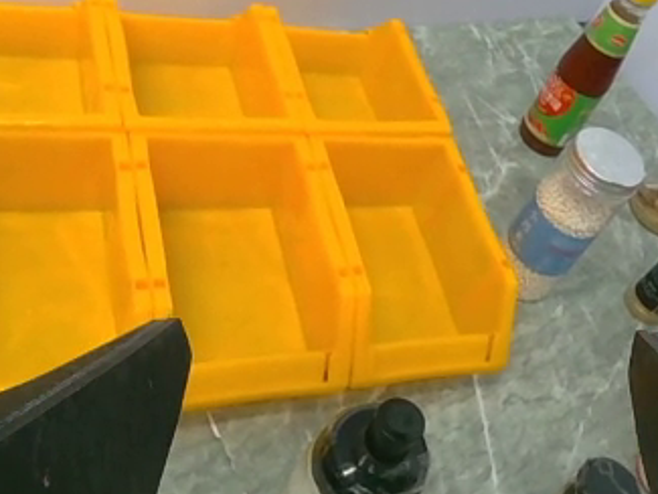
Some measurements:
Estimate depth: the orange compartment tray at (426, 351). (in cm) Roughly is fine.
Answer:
approx. 53 cm
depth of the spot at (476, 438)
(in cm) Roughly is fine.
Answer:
approx. 55 cm
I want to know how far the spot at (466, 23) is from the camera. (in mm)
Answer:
approx. 857 mm
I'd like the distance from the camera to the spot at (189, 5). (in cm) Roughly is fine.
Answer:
approx. 70 cm
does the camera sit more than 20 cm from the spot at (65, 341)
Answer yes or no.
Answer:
yes
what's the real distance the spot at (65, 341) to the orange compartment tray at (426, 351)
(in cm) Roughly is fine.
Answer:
approx. 23 cm
